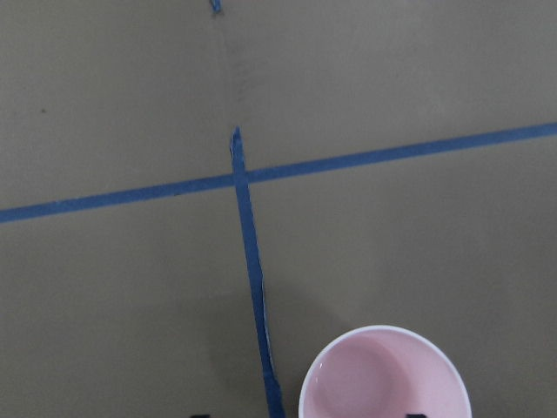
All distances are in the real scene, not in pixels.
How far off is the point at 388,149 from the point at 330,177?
0.05m

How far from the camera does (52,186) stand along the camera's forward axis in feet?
0.97

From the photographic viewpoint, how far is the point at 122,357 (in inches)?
10.51

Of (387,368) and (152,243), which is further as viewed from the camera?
(152,243)

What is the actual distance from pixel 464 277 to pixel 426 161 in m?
0.09

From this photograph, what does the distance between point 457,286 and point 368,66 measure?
0.586 ft

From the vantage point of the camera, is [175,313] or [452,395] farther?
[175,313]

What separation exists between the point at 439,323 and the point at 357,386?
6.9 centimetres

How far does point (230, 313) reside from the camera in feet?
0.90

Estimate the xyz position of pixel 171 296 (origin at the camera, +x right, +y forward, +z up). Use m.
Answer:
(-0.074, 0.276, -0.058)

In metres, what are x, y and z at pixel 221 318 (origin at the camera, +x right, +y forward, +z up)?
(-0.039, 0.273, -0.072)

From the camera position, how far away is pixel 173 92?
314 mm

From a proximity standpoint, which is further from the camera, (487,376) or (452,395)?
(487,376)

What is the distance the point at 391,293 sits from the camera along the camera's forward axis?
10.87 inches

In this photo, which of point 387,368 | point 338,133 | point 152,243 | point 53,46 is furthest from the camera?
point 53,46

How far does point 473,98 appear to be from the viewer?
0.31 meters

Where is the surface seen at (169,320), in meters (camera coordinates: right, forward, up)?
(-0.074, 0.273, -0.074)

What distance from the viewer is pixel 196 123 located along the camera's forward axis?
0.31 meters

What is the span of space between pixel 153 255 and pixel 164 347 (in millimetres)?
62

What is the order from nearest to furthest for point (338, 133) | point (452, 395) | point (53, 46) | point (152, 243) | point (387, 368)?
point (452, 395) < point (387, 368) < point (152, 243) < point (338, 133) < point (53, 46)

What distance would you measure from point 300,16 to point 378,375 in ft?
0.92

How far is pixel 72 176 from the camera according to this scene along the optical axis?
29.8 cm

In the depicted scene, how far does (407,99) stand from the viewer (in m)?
0.31
